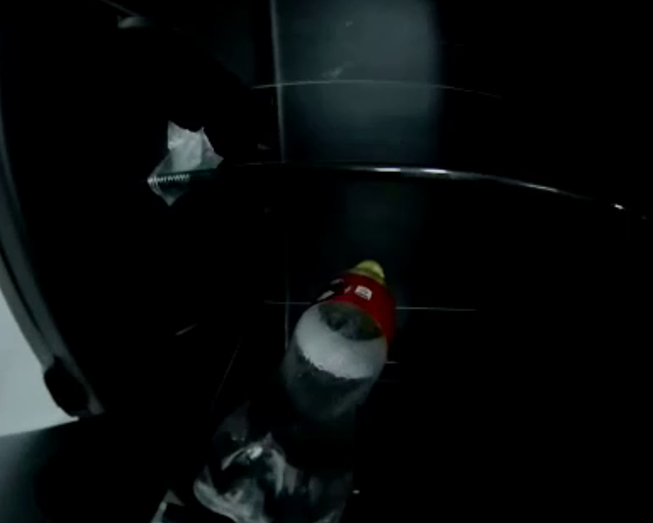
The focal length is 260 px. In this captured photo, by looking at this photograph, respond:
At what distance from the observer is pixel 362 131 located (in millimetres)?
288

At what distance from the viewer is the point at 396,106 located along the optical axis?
0.914 feet

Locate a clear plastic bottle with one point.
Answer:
[314,430]

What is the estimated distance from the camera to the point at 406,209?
0.310 meters

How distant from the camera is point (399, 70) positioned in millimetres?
265

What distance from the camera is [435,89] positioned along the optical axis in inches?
10.62
